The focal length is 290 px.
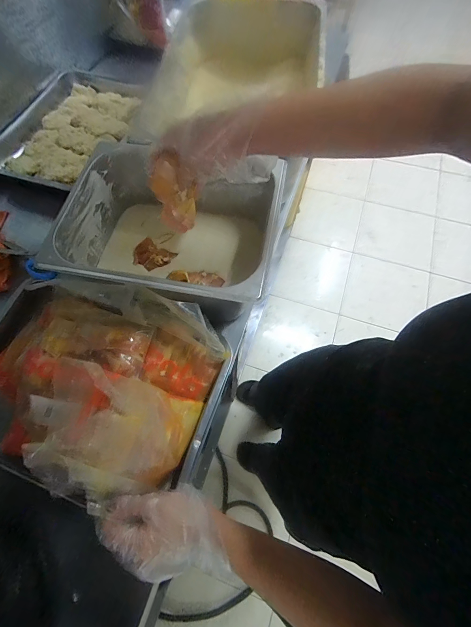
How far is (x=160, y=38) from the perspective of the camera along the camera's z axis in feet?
2.81

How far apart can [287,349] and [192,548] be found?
3.619 ft

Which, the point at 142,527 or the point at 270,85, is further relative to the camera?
the point at 270,85

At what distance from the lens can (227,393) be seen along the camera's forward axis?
42.78 inches

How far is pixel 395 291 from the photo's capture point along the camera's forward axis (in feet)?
4.90

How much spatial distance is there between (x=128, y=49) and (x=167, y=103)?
1.419ft

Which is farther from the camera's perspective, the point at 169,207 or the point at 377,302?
the point at 377,302

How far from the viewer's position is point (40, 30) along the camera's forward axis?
706 mm

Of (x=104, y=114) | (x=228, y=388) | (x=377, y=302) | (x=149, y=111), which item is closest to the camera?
(x=149, y=111)

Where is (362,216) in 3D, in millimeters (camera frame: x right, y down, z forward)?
(667, -509, 1635)

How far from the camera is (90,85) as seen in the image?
0.74 m

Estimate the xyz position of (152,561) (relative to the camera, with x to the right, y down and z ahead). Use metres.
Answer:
(-0.089, 0.267, 0.284)

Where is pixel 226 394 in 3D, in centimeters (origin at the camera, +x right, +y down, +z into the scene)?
(-3.8, 31.8, 108.6)

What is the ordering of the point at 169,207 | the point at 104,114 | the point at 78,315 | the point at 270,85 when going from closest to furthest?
1. the point at 169,207
2. the point at 78,315
3. the point at 104,114
4. the point at 270,85

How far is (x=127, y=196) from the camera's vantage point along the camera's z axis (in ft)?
1.79

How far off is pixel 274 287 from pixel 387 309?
546 millimetres

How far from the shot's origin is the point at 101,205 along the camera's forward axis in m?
0.50

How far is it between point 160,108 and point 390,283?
1.31 meters

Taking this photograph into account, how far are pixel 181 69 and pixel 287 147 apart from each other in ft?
1.68

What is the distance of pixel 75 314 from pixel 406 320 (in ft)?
4.71

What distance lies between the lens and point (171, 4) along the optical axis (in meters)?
0.89

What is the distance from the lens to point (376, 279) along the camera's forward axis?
1519 millimetres

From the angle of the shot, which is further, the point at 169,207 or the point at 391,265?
the point at 391,265
